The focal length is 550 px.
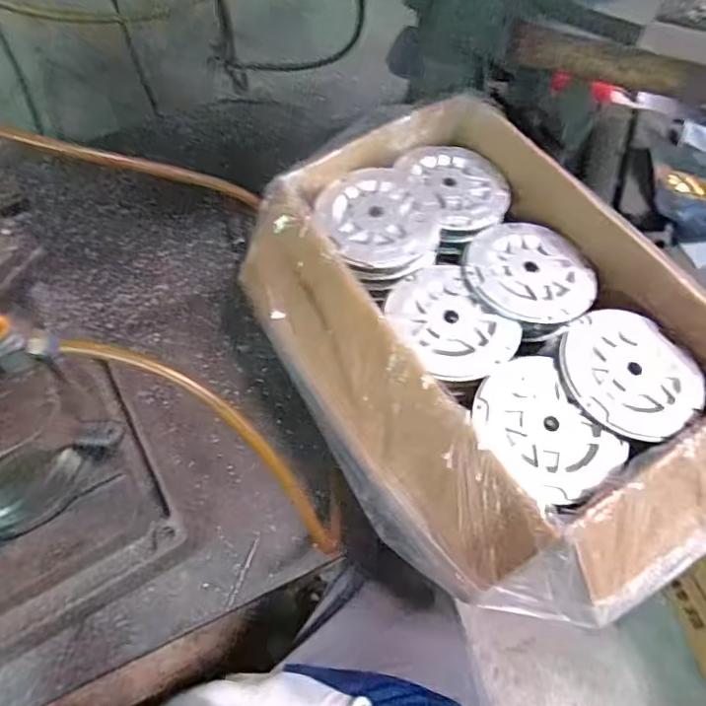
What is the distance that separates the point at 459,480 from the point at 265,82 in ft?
2.573

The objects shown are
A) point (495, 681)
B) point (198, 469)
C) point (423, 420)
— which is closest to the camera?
point (423, 420)

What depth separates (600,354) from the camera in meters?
0.534

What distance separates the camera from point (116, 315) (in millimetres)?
760

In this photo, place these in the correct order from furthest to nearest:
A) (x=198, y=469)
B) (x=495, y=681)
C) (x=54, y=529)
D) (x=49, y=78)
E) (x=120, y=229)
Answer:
1. (x=495, y=681)
2. (x=49, y=78)
3. (x=120, y=229)
4. (x=198, y=469)
5. (x=54, y=529)

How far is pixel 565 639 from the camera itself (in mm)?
1145

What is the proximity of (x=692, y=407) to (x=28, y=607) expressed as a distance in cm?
67.8

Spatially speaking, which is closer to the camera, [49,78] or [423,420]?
[423,420]

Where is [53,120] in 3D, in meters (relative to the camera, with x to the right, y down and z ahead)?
(-0.541, -0.420, 0.994)

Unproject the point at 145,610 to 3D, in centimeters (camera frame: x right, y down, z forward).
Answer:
(-22.3, 27.7, 59.1)

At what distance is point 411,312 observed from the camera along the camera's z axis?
0.569m

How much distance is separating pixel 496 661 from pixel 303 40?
4.299ft

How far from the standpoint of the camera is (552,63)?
23.74 inches

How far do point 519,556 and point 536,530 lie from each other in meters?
0.028

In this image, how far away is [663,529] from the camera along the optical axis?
1.514 feet

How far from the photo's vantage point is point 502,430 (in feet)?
1.647

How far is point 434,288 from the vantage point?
582 mm

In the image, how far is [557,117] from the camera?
724 millimetres

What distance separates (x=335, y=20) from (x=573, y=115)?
0.585m

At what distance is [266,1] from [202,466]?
905 mm

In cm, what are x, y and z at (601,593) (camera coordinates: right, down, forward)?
(20.5, 19.7, 45.2)

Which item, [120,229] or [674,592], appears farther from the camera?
[674,592]

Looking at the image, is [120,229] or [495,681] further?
[495,681]
